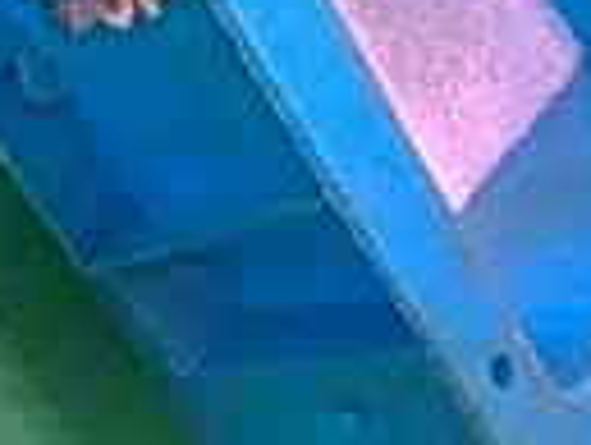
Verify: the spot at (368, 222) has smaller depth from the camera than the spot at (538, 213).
yes
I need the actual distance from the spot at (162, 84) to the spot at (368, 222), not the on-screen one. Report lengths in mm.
61 millimetres
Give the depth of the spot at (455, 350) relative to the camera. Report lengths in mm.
177 millimetres
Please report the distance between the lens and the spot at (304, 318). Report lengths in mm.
202 millimetres
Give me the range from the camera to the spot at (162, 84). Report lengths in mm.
204 millimetres
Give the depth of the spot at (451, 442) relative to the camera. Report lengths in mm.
195 millimetres
